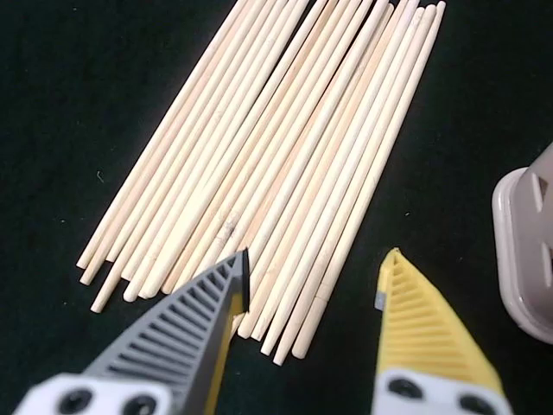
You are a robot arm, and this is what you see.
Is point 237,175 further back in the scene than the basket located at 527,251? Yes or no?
yes

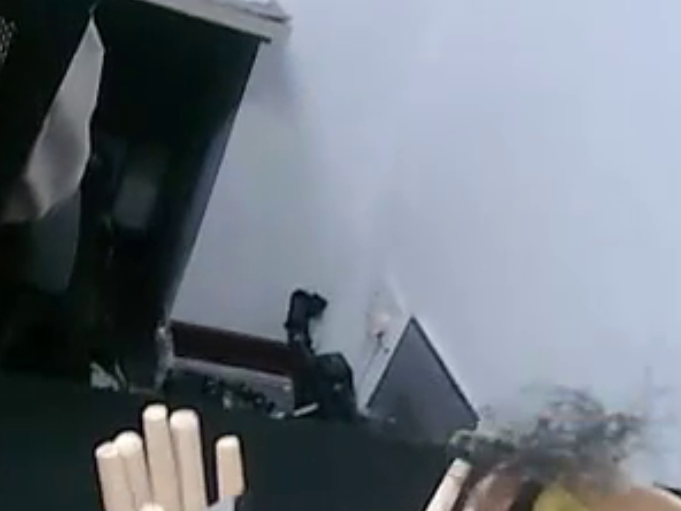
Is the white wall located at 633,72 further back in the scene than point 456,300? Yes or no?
no

